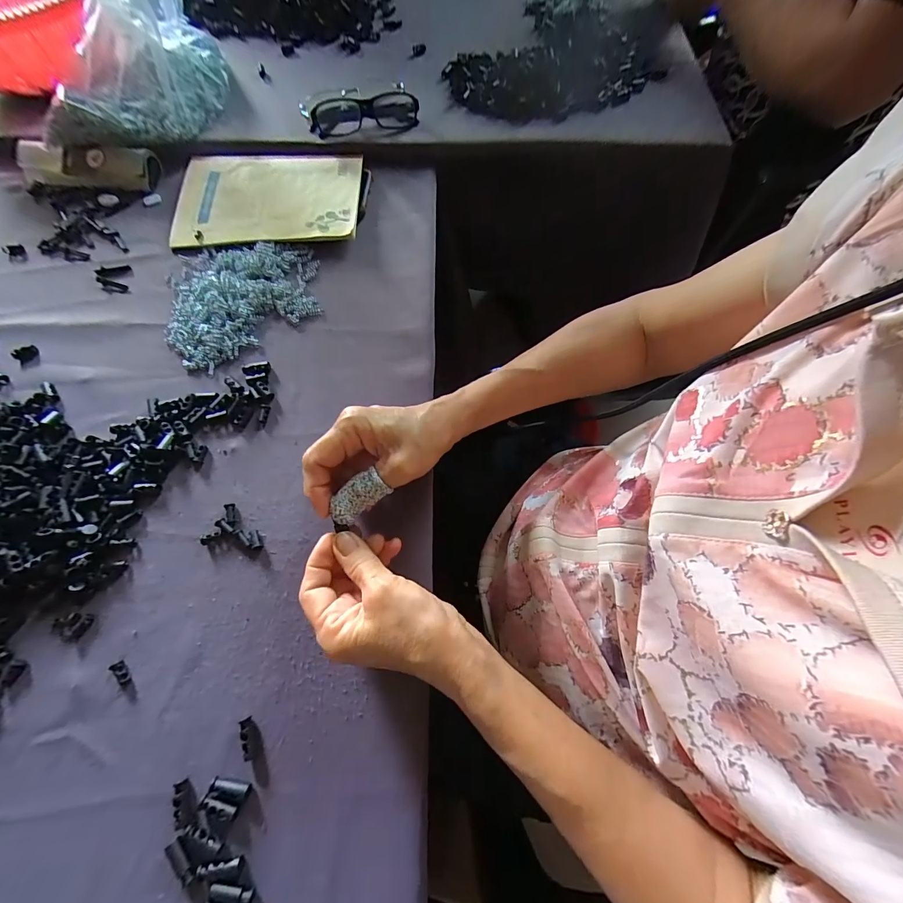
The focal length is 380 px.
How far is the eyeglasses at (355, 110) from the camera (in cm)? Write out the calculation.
Edges: (309, 119), (419, 108)
Real span ~ 13.9 cm
Apparent span = sqrt((419 - 309)**2 + (119 - 108)**2) = 111 px
Depth = focal length * real span / apparent span = 380 * 13.9 / 111 = 47.6 cm
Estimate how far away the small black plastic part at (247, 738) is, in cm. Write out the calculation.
Edges: (247, 716), (250, 761)
Real span ~ 3.0 cm
Apparent span = sqrt((250 - 247)**2 + (761 - 716)**2) = 45 px
Depth = focal length * real span / apparent span = 380 * 3.0 / 45 = 25.3 cm
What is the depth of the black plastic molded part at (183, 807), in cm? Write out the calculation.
Edges: (182, 779), (187, 827)
Real span ~ 3.0 cm
Apparent span = sqrt((187 - 182)**2 + (827 - 779)**2) = 48 px
Depth = focal length * real span / apparent span = 380 * 3.0 / 48 = 23.8 cm
